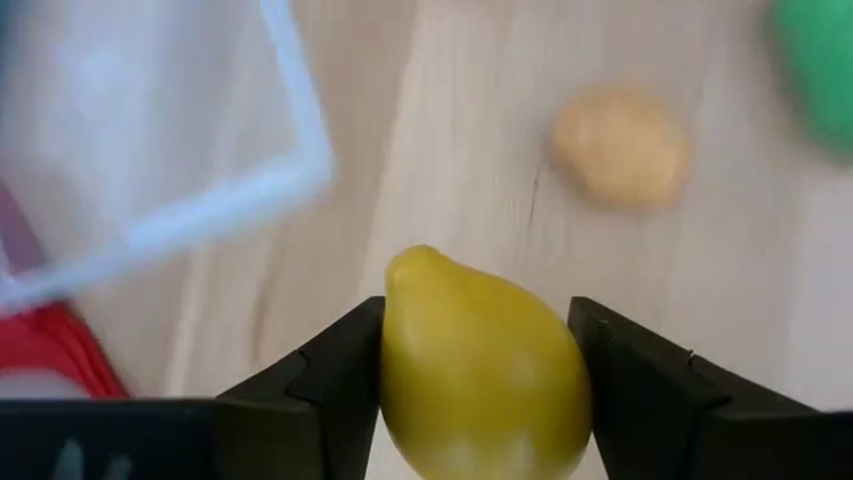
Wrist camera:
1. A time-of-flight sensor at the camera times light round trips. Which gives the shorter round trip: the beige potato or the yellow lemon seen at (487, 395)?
The yellow lemon.
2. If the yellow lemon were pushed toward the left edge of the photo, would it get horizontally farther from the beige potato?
Yes.
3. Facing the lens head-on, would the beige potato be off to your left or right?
Left.
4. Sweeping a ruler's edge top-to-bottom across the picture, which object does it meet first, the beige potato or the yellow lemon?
The beige potato.
